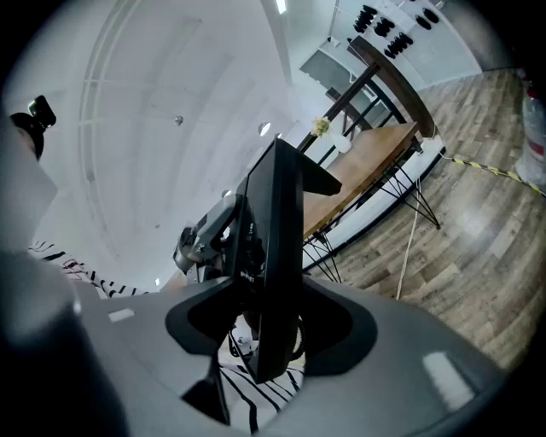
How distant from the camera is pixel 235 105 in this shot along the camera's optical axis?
3652mm

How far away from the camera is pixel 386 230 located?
3.380 ft

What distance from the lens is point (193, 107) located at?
2609 millimetres

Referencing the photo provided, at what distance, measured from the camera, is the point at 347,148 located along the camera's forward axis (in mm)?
881

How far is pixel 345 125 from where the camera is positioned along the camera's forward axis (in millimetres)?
2188

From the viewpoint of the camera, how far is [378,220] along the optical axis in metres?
1.138

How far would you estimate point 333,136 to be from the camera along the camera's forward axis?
0.874 metres

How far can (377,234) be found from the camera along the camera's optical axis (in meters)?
1.109

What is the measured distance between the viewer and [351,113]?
1.911 metres

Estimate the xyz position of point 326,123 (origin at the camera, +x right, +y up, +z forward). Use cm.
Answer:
(39.8, 69.2, 80.2)
